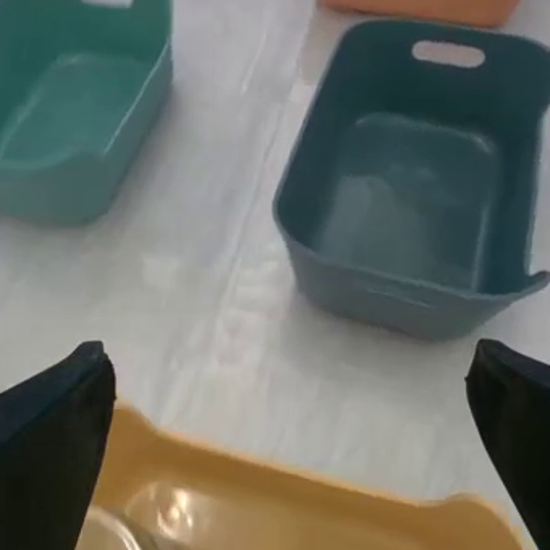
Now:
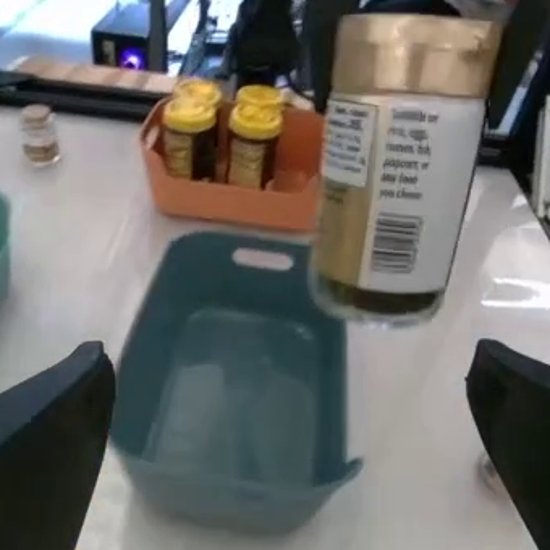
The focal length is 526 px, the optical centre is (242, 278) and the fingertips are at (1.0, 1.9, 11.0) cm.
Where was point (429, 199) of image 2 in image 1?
out of view
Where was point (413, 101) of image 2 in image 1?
out of view
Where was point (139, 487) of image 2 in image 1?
[301, 276]
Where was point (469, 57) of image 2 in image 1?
out of view
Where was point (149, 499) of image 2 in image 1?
[308, 289]
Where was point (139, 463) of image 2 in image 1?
[305, 252]
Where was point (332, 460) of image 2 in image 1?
[507, 274]
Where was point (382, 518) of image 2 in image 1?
out of view
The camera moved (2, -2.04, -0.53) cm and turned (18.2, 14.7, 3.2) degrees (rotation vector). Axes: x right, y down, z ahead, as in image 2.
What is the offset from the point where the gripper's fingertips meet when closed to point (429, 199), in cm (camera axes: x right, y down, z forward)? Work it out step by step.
In image 1: out of view, so can't triangulate
Depth: about 18.8 cm
Right of the camera = (x - centre x) * depth / focal length = (429 - 242) * 18.8 / 526 = 6.7 cm
Down from the camera = (y - centre y) * depth / focal length = (199 - 278) * 18.8 / 526 = -2.8 cm
Offset = (right, down, depth) - fingertips = (6.7, -2.8, 18.8) - (1.0, 1.9, 11.0) = (5.7, -4.7, 7.8) cm
Would closing now pinch that exact spot? no
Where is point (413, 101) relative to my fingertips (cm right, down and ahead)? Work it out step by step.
In image 1: out of view, so can't triangulate
Depth: about 17.6 cm
Right of the camera = (x - centre x) * depth / focal length = (413 - 242) * 17.6 / 526 = 5.7 cm
Down from the camera = (y - centre y) * depth / focal length = (101 - 278) * 17.6 / 526 = -5.9 cm
Offset = (right, down, depth) - fingertips = (5.7, -5.9, 17.6) - (1.0, 1.9, 11.0) = (4.7, -7.8, 6.6) cm
Would closing now pinch that exact spot? no
